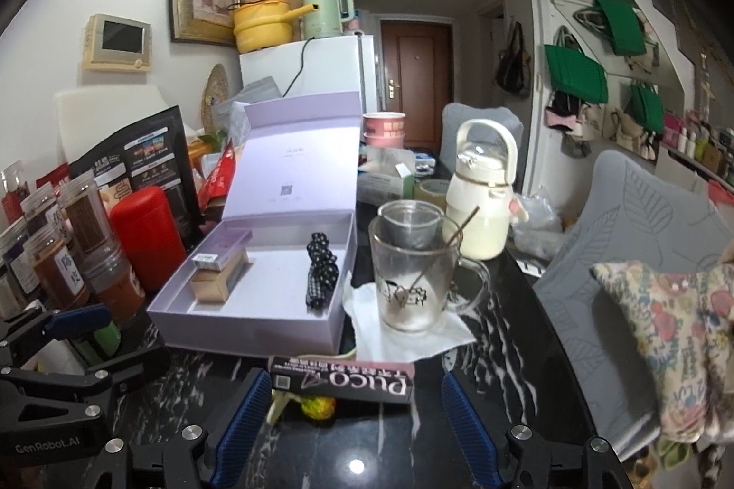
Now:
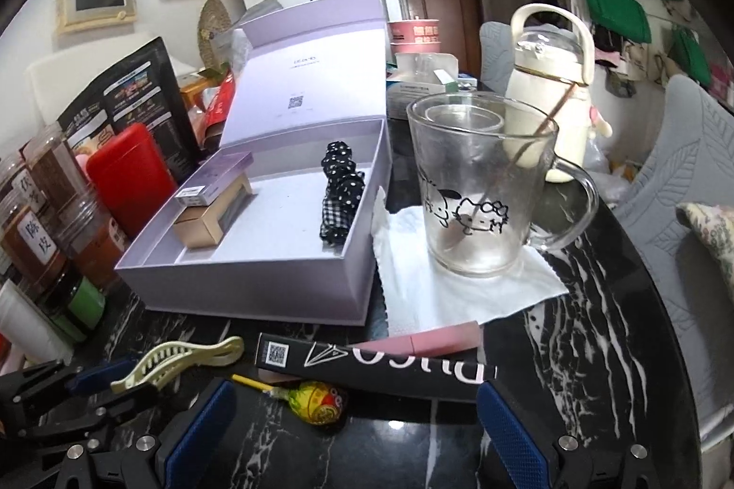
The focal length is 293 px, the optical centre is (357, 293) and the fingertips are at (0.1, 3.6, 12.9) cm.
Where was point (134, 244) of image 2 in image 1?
[160, 293]
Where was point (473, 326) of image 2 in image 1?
[406, 363]
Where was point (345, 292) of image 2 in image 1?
[326, 341]
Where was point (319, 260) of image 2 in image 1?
[306, 320]
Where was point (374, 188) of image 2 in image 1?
[345, 273]
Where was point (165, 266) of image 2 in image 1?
[186, 314]
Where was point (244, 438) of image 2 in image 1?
[258, 432]
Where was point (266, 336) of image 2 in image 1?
[274, 368]
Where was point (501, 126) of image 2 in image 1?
[439, 220]
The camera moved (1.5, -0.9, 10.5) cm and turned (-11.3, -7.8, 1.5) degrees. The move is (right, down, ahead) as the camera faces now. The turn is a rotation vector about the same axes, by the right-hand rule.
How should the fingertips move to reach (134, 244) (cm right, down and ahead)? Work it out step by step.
Same point in image 1: (160, 293)
Lens distortion: too large to triangulate
Depth by eye: about 21.5 cm
Right of the camera: about -21.1 cm
Down from the camera: about -4.6 cm
From the fingertips = (right, down, depth) - fingertips = (-21.1, -4.6, 21.5) - (0.1, 3.6, 12.9) = (-21.2, -8.2, 8.6) cm
If I closed now, would that point be between the fingertips? no
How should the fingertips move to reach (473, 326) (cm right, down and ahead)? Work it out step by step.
Same point in image 1: (406, 363)
Lens distortion: too large to triangulate
Depth by eye: about 15.6 cm
Right of the camera: about 6.6 cm
Down from the camera: about 1.9 cm
From the fingertips = (right, down, depth) - fingertips = (6.6, 1.9, 15.6) - (0.1, 3.6, 12.9) = (6.5, -1.7, 2.7) cm
If I closed now, would that point be between the fingertips? no
